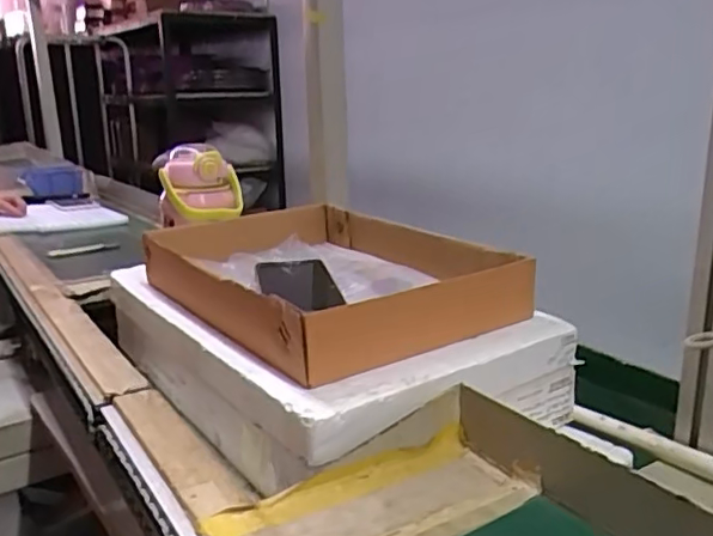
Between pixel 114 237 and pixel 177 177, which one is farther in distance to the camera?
pixel 114 237

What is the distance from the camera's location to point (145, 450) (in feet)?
1.534

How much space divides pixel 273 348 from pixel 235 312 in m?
0.072

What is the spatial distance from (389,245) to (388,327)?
30.2 centimetres

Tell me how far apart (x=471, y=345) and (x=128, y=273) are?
0.456 m

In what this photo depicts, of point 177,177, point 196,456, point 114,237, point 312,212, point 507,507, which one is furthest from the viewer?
point 114,237

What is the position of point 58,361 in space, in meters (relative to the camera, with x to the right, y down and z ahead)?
(-0.301, 0.095, 0.677)

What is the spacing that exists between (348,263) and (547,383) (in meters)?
0.272

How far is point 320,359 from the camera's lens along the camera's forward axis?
18.79 inches

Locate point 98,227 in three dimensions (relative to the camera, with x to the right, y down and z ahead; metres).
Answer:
(-0.523, -0.081, 1.363)

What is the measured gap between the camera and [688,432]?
0.654 meters

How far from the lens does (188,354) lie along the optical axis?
24.11 inches

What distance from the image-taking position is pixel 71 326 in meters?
0.756

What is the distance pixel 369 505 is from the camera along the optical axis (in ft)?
1.339

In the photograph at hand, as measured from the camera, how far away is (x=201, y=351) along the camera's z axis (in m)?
0.579

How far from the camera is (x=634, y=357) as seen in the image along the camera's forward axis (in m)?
2.453

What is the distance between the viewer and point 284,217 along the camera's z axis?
2.728 feet

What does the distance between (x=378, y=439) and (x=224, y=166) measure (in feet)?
1.910

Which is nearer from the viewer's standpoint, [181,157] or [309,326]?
[309,326]

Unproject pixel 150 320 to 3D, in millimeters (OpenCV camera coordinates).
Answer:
(-215, 54, 699)

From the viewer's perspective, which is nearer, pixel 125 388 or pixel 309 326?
pixel 309 326

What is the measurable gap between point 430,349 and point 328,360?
0.329ft

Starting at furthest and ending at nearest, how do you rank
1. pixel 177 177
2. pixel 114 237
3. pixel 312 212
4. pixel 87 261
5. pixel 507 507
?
pixel 114 237 → pixel 87 261 → pixel 177 177 → pixel 312 212 → pixel 507 507
